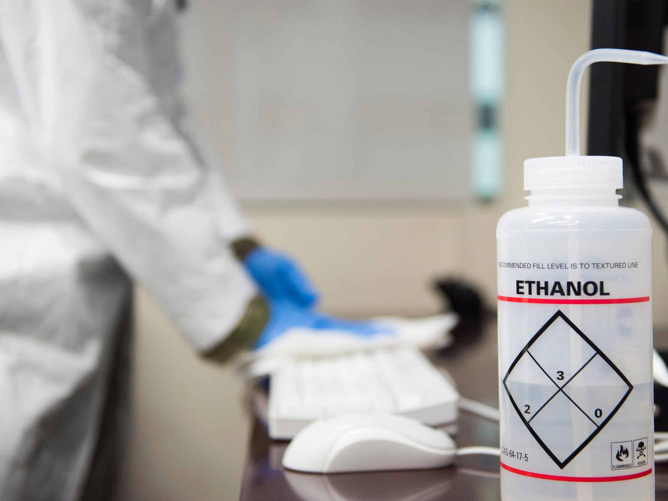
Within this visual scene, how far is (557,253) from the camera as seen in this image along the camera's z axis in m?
0.25

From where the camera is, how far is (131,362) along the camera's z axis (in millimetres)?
878

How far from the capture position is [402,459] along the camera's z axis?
0.34 meters

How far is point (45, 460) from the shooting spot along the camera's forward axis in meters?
0.56

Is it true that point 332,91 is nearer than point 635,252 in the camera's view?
No

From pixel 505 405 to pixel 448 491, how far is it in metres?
0.07

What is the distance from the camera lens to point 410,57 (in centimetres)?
171

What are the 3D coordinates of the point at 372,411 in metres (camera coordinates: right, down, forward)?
(0.03, 0.13, 0.43)

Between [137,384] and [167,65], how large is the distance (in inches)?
26.8

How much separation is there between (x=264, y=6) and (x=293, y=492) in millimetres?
1679

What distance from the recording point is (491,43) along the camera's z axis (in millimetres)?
1729

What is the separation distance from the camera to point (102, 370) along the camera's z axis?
2.08 feet

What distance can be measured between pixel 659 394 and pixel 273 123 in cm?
151

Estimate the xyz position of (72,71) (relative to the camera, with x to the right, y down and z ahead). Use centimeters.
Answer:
(-30, -20, 60)

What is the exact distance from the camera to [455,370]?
0.65m

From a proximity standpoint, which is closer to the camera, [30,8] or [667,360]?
[667,360]

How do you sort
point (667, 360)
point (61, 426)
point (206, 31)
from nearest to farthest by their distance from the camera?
1. point (667, 360)
2. point (61, 426)
3. point (206, 31)

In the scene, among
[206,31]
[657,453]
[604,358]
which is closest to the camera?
[604,358]

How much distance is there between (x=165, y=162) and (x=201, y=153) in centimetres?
36

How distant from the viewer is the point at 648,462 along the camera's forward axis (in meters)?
0.26

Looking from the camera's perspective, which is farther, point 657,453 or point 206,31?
point 206,31

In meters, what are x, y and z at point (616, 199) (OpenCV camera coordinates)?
(0.14, -0.03, 0.26)

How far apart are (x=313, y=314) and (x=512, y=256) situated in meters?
0.62
